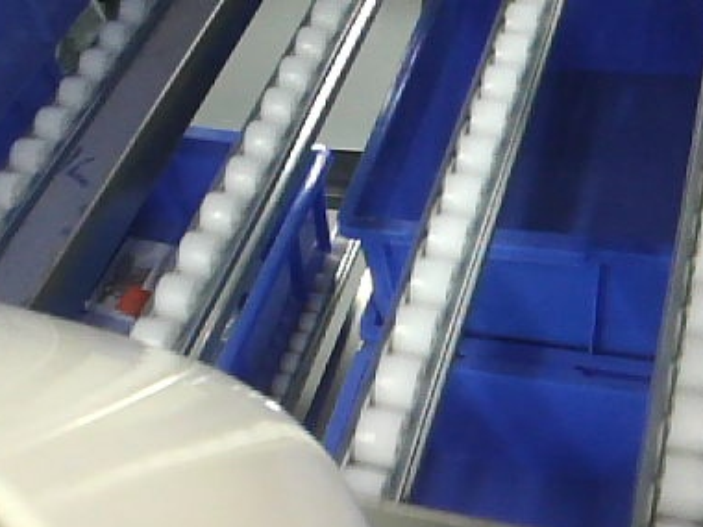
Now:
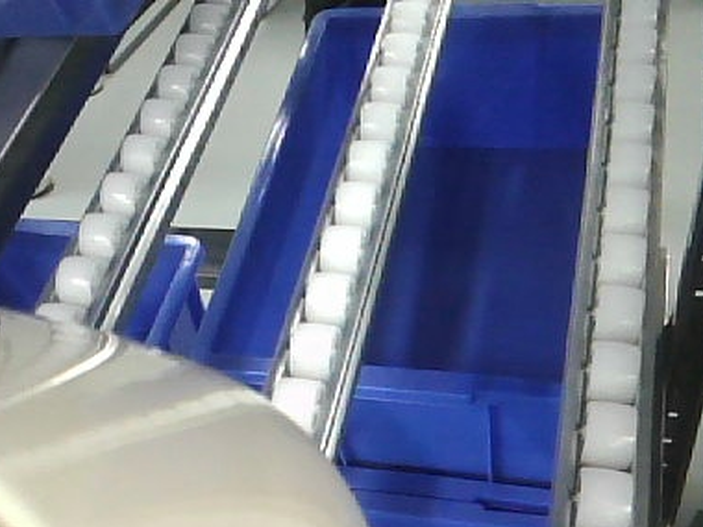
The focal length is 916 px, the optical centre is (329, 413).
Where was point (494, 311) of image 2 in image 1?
[602, 210]
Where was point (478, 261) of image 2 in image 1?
[588, 167]
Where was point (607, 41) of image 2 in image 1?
out of view
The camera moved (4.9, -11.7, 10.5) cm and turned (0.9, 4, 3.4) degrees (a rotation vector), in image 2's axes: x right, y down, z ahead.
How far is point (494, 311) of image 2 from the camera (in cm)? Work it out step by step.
Same point in image 1: (602, 210)
Lens distortion: small
Corrected for the turn = (602, 210) rotated by (-0.9, -4, -3.4) degrees = (521, 215)
Shift in y = 215 − 311 = -96 px
Pixels from centre = 215 − 413 = -198 px
Depth = (focal length × move down − pixels from centre × move ahead) / shift = (916 × (-11.7) − (-198) × 10.5) / (-96) = (-10717.2 − (-2079)) / (-96) = -8638.2 / (-96) = 90.0 cm
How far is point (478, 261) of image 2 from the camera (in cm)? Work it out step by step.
Same point in image 1: (588, 167)
Lens distortion: small
Corrected for the turn = (588, 167) rotated by (-0.9, -4, -3.4) degrees = (505, 174)
Shift in y = 174 − 261 = -87 px
Pixels from centre = 174 − 413 = -239 px
Depth = (focal length × move down − pixels from centre × move ahead) / shift = (916 × (-11.7) − (-239) × 10.5) / (-87) = (-10717.2 − (-2509.5)) / (-87) = -8207.7 / (-87) = 94.3 cm
